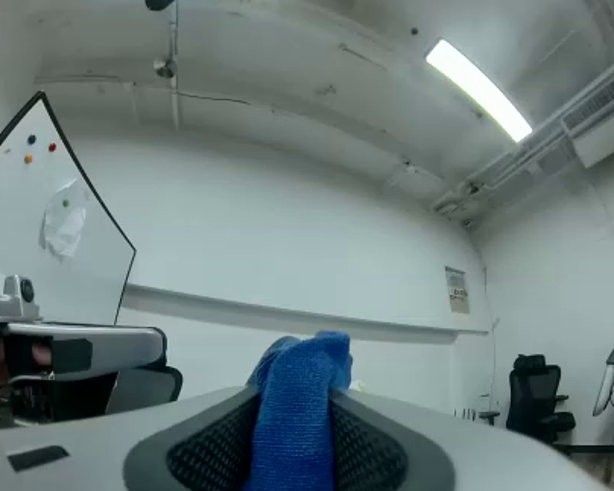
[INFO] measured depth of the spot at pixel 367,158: 225 cm
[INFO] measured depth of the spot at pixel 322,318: 179 cm
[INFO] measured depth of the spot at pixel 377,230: 220 cm
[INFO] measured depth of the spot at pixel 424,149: 224 cm
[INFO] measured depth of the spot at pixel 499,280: 239 cm
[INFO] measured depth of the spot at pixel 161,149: 173 cm
